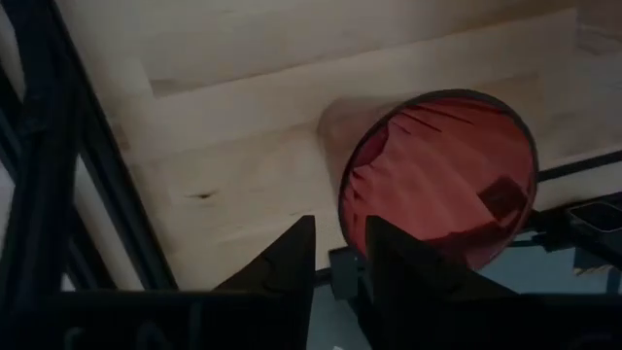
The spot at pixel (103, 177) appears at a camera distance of 25.2 cm.
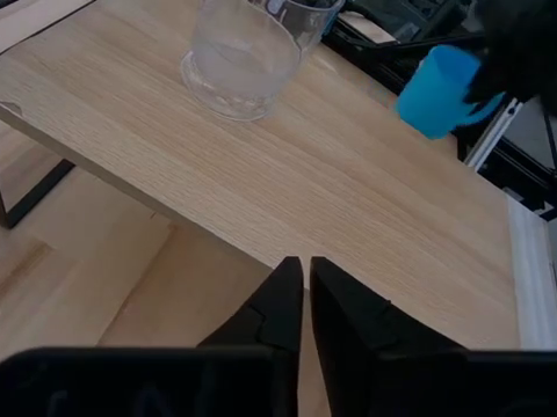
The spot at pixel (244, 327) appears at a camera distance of 6.5 cm.
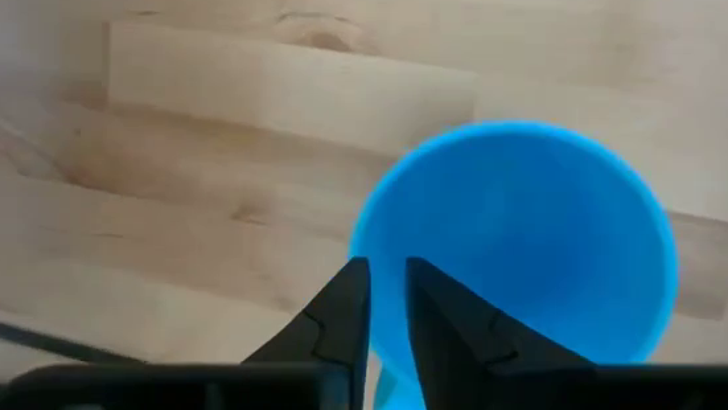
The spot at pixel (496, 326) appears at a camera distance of 7.0 cm.
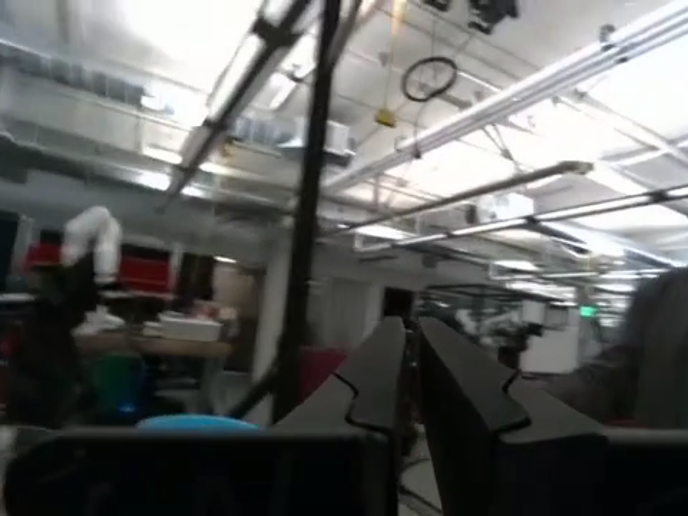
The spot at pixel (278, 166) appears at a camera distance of 477.1 cm.
